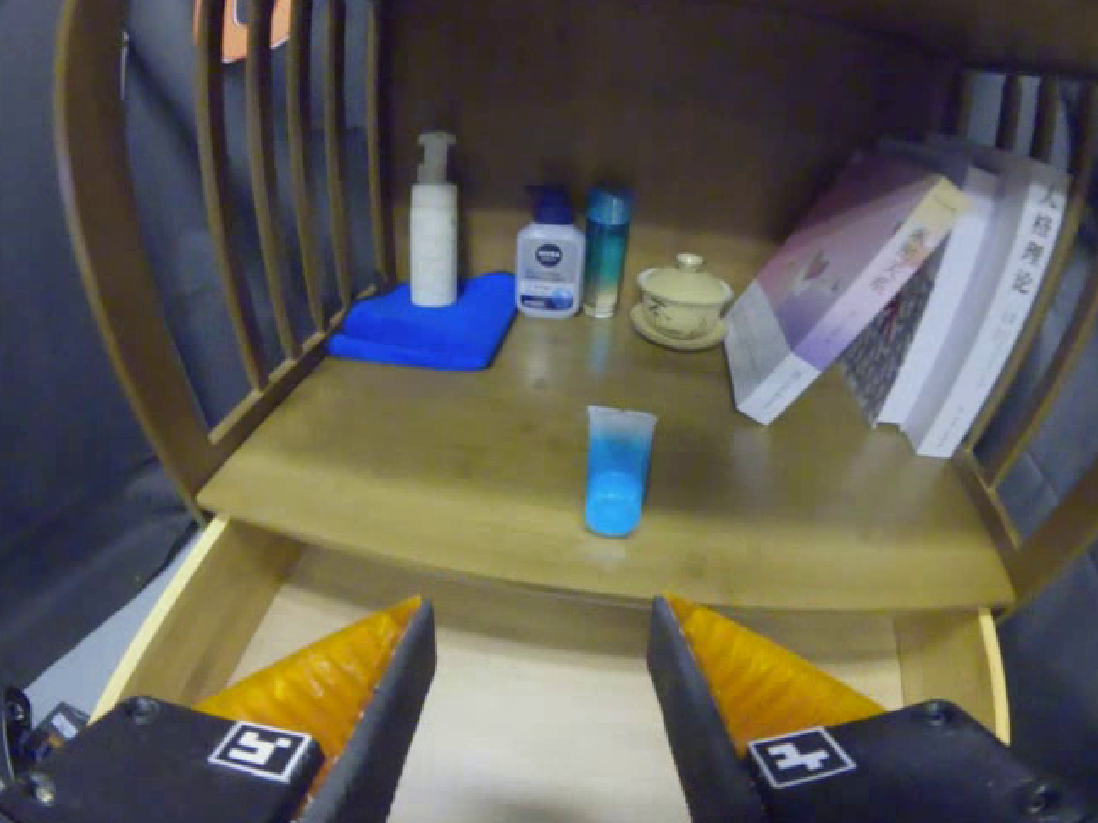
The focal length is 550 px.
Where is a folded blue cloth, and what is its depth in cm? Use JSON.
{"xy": [426, 327], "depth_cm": 42.7}
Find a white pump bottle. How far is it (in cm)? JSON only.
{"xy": [432, 224], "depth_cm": 45.3}
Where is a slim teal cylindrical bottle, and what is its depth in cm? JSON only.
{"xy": [607, 253], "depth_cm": 47.6}
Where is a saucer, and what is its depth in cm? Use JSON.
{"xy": [683, 337], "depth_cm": 45.9}
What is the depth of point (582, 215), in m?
0.478
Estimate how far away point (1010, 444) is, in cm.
28.0
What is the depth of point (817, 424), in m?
0.383
